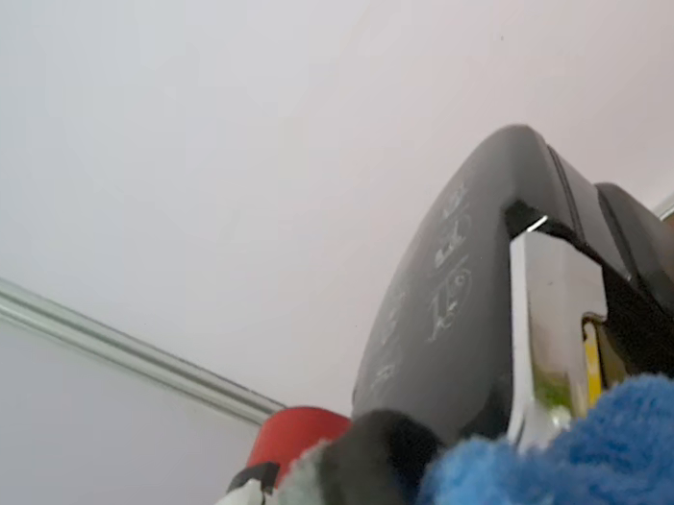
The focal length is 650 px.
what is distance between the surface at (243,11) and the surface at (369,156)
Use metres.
0.148
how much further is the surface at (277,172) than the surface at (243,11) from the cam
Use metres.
0.117
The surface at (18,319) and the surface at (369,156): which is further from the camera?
surface at (18,319)
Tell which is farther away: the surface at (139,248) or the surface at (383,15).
surface at (139,248)
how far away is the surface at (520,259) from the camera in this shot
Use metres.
0.154
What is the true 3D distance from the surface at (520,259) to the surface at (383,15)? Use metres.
0.426
